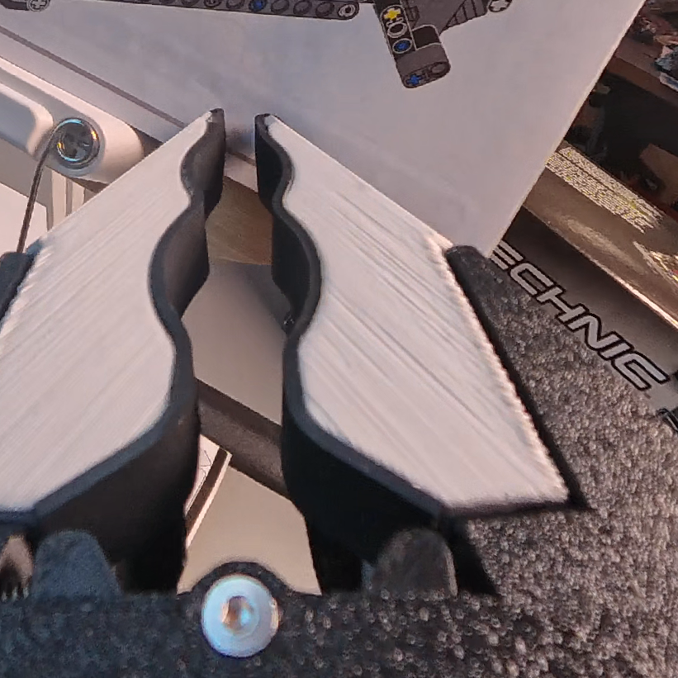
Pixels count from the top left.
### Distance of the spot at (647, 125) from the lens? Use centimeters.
The spot at (647, 125) lies at roughly 159.7 cm from the camera.

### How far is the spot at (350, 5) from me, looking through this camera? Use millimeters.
Relative to the camera, the spot at (350, 5) sits at a depth of 133 mm.

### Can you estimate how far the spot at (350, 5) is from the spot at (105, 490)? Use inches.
The straight-line distance between the spot at (105, 490) and the spot at (350, 5) is 4.4 in.

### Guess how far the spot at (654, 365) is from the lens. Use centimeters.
The spot at (654, 365) appears at a camera distance of 26.6 cm.

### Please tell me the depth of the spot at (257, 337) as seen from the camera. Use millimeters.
The spot at (257, 337) lies at roughly 356 mm from the camera.

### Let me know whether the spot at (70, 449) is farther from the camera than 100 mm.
nope

